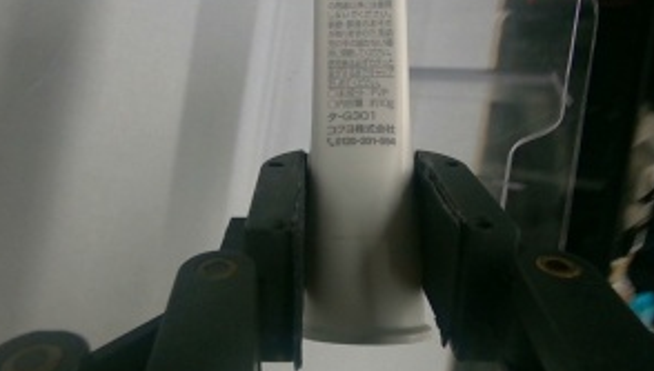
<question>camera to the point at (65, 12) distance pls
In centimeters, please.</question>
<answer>12.2 cm</answer>
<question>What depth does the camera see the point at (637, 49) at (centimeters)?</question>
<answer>155.9 cm</answer>
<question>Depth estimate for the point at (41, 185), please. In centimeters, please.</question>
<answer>12.3 cm</answer>
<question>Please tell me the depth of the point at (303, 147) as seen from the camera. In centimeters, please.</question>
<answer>21.1 cm</answer>
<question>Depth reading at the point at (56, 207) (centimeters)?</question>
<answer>12.7 cm</answer>
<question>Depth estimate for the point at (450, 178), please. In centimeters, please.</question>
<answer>8.0 cm</answer>
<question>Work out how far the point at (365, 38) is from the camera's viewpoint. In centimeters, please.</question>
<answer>8.9 cm</answer>
